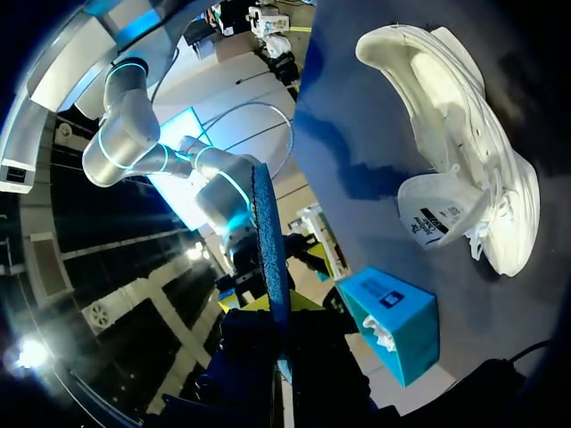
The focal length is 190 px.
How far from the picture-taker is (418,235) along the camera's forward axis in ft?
0.320

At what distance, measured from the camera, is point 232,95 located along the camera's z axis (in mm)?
1976

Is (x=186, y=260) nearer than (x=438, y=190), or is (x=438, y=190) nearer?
(x=438, y=190)

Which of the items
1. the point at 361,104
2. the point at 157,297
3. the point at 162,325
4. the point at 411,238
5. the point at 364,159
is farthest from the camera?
the point at 157,297

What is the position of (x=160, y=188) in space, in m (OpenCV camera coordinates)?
(-1.109, -0.269, 1.416)

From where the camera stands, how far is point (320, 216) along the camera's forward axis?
6.128ft

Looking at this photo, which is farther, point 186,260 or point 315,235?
point 186,260

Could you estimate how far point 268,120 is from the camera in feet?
6.738

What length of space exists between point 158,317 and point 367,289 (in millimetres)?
4286

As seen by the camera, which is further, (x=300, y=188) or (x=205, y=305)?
(x=205, y=305)

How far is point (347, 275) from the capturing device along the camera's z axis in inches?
61.20

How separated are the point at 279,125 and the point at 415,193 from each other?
88.58 inches

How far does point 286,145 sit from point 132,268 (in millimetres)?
3861

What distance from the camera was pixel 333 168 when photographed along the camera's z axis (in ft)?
1.904

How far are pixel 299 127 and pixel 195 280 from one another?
17.586 ft

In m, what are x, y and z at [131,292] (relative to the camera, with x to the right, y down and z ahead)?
(-3.061, 1.478, 2.653)

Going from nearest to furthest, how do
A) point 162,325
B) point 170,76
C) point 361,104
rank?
point 361,104 → point 170,76 → point 162,325

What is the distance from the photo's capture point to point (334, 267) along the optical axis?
6.012 feet

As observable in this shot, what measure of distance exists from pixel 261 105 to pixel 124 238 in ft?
12.674

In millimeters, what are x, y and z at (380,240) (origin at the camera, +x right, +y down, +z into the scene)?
(281, 63, 496)

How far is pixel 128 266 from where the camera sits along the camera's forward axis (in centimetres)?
285.3

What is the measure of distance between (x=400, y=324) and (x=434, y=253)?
0.167 metres

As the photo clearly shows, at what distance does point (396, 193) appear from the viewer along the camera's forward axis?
0.335 metres
